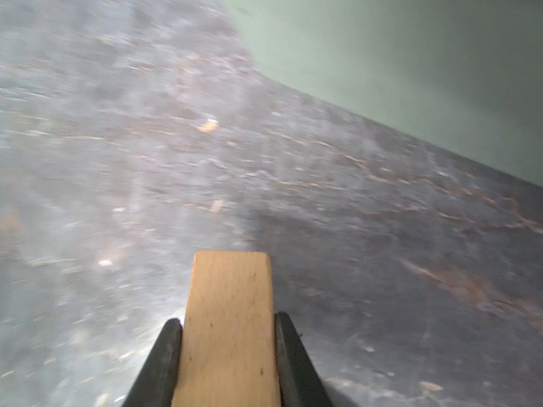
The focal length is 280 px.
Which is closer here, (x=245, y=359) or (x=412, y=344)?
(x=245, y=359)

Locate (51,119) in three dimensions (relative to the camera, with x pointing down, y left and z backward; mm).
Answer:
(-49, 137, -151)

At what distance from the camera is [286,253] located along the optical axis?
0.134 metres

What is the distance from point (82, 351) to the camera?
0.464ft

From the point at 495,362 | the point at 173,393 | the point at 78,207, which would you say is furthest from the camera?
the point at 78,207

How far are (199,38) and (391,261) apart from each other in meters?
0.139

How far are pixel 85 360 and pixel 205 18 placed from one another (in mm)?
186

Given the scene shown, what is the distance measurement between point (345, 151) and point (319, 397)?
0.304 feet

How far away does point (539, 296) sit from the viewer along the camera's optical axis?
0.408ft

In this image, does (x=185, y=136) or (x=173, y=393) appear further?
(x=185, y=136)

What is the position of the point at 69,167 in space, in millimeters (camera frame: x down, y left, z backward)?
(-20, 121, -148)

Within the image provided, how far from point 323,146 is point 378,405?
0.102 meters

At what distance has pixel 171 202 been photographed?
140 millimetres

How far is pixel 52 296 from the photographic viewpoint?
14.5cm

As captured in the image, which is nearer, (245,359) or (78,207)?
(245,359)

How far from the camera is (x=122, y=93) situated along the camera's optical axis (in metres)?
0.146

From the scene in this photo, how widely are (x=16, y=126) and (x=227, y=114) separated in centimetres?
14.3

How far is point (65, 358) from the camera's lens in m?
0.142

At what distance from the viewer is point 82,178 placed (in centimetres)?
14.6

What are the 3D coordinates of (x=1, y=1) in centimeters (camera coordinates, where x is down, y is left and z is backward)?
(-13.4, 19.2, -16.0)

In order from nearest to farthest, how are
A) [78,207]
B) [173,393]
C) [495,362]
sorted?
[173,393], [495,362], [78,207]

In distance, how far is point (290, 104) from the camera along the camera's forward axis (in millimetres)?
136

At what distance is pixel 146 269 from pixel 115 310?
0.027 m
